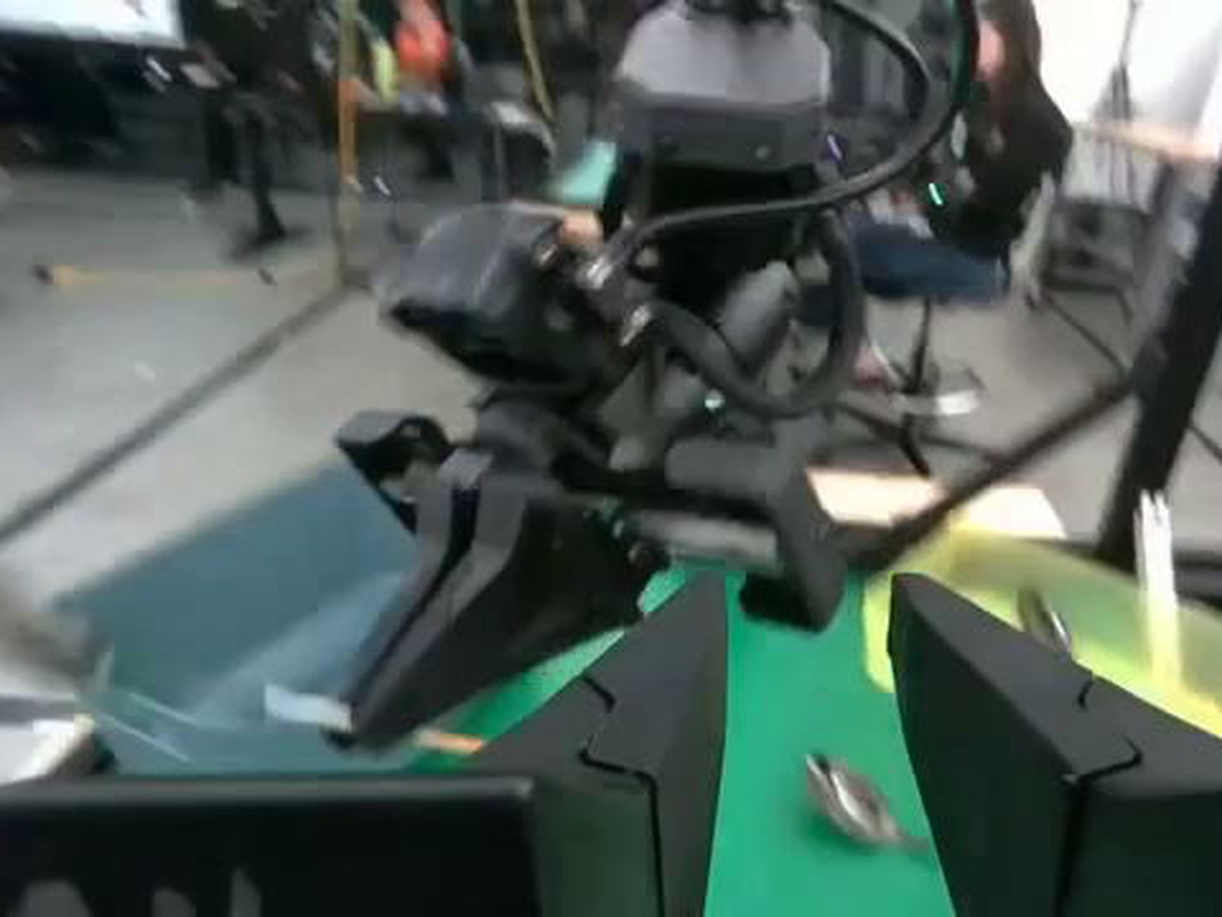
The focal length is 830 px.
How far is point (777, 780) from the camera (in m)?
0.525
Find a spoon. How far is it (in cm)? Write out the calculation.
Position in the image: (846, 798)
Opposite edges: (808, 758), (896, 847)
Span in the image = √((896 − 808)² + (847 − 758)²) = 125 px
True span ≈ 7.1 cm
Distance from the camera = focal length × true span / span in the image = 830 × 7.1 / 125 = 47.1 cm
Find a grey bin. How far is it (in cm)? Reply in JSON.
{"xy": [243, 612], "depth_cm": 54.9}
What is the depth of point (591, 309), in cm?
21.8
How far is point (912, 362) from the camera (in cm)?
267.0
